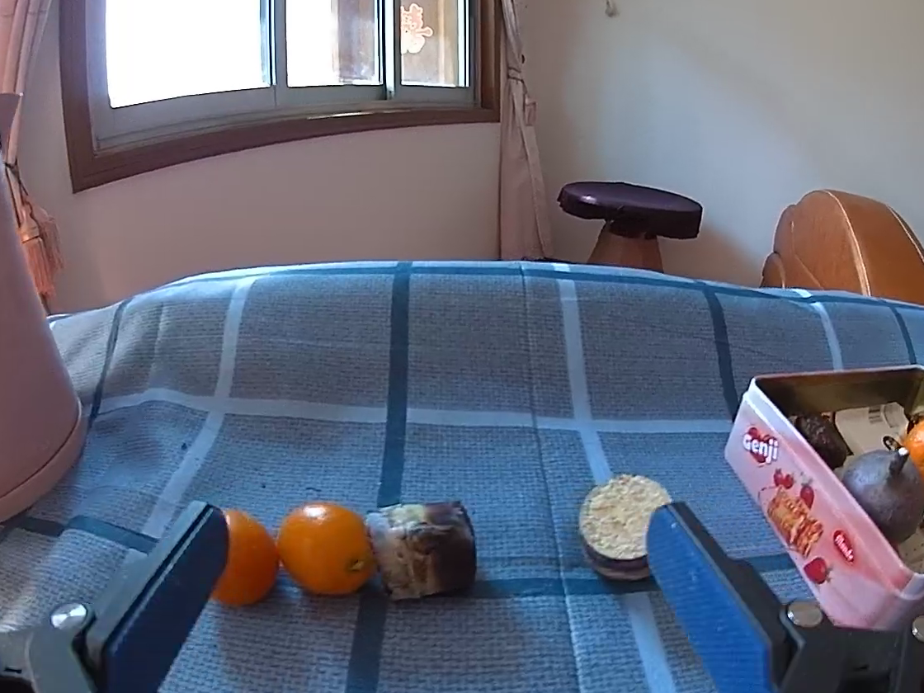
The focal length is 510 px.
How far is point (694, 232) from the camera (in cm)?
179.3
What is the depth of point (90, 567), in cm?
16.7
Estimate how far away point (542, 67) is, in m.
2.161
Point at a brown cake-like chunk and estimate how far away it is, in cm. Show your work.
Location: (422, 550)
Edges: (375, 555), (475, 543)
Size in the image = sqrt((475 - 375)^2 + (555 - 543)^2) = 101 px
Actual size ≈ 3.6 cm
Distance from the camera = focal length * actual size / size in the image = 510 * 3.6 / 101 = 18.2 cm
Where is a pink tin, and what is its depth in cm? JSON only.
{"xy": [781, 509], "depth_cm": 19.3}
